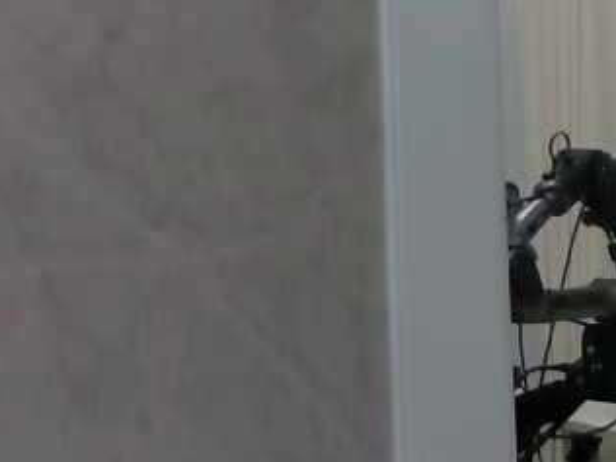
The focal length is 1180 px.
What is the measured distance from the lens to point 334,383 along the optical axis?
54.7 cm

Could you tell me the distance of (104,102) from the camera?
1.703ft

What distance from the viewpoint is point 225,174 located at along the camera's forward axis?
0.53 metres

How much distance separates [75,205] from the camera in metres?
0.51

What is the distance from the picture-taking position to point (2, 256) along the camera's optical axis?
504mm

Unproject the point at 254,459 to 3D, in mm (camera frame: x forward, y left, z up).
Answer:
(534, 24, -101)

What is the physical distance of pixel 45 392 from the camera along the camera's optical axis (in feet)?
1.66

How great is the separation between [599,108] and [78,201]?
2.51m

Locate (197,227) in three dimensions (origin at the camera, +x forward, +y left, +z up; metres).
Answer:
(0.530, 0.049, 0.002)

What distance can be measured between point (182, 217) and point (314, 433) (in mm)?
115

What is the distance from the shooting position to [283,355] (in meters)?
0.54

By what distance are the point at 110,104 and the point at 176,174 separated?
4.3 cm

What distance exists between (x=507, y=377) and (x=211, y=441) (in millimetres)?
143

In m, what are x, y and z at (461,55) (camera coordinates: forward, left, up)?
(0.563, -0.073, 0.083)

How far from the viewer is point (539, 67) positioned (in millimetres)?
3110

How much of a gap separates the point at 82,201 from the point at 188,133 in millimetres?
57

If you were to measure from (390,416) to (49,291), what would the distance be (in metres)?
0.17

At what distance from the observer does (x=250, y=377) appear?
1.754 feet
